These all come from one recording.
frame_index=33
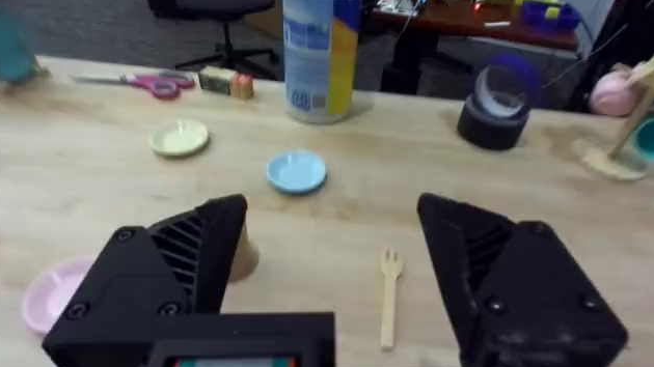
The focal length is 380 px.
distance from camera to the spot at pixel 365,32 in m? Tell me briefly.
I'd estimate 3.039 m.
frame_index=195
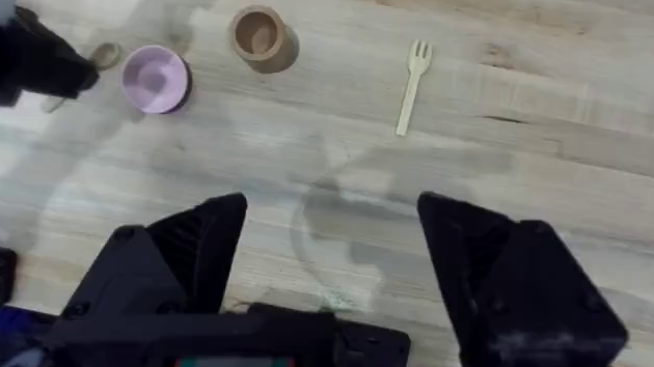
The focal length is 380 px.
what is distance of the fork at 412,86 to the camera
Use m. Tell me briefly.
Roughly 0.442 m from the viewpoint.
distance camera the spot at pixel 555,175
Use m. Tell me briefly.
I'd estimate 0.447 m.
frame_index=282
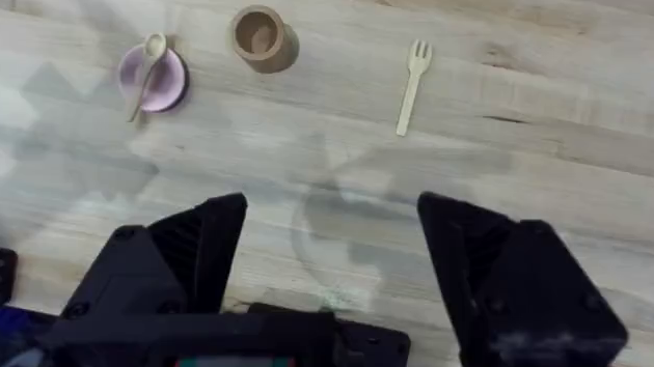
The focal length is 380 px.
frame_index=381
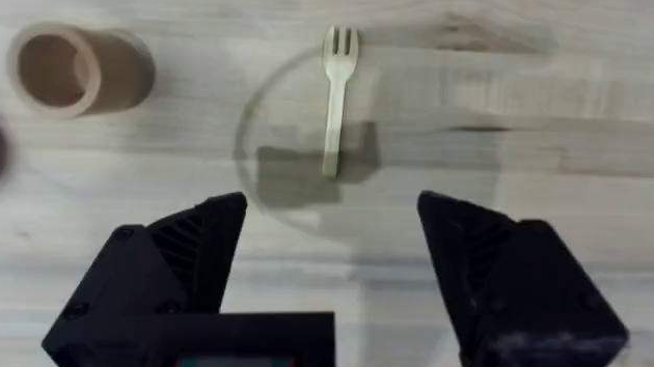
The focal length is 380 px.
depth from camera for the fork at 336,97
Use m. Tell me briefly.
That's 0.289 m.
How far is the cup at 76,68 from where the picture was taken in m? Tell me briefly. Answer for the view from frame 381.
Somewhere near 0.278 m.
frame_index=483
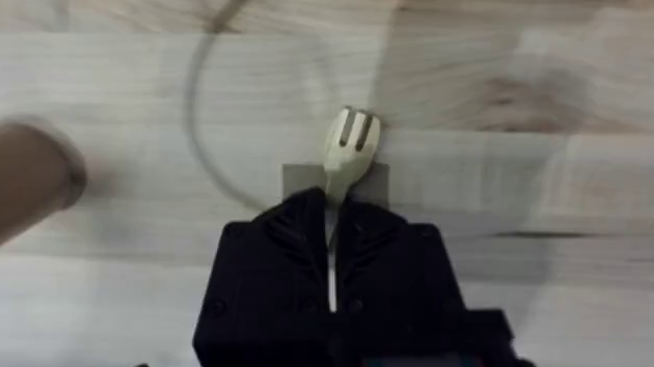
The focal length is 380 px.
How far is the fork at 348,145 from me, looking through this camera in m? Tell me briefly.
The camera is 0.192 m from the fork at 348,145.
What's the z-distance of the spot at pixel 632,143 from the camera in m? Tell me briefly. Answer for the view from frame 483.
I'd say 0.185 m.
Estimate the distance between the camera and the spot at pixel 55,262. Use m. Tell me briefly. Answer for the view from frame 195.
Roughly 0.474 m from the viewpoint.
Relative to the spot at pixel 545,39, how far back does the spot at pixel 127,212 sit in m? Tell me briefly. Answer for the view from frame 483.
The spot at pixel 127,212 is farther by 0.054 m.
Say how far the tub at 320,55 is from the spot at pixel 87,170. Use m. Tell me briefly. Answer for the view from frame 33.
That's roughly 0.341 m.
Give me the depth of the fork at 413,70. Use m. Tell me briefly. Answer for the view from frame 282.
Around 0.440 m.
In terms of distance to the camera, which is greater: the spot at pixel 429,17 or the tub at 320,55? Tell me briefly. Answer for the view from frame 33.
The spot at pixel 429,17 is the more distant one.
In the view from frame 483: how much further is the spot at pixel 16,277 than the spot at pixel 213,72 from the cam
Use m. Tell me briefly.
Roughly 0.063 m farther from the camera.
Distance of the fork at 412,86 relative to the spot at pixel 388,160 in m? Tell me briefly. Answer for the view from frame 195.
roughly 0.091 m
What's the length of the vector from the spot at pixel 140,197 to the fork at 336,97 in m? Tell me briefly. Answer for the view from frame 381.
Around 0.181 m.
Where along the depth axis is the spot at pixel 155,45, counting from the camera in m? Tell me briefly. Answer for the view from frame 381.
It's 0.284 m away.
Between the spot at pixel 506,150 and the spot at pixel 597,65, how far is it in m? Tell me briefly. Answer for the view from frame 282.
Roughly 0.143 m.
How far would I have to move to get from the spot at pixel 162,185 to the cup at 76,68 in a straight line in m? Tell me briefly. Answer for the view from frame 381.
Looks like 0.104 m.
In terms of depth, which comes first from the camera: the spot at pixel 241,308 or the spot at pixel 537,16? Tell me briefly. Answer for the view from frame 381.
The spot at pixel 537,16, by the look of it.
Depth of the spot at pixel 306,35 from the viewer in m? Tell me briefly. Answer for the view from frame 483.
Depth: 0.177 m.
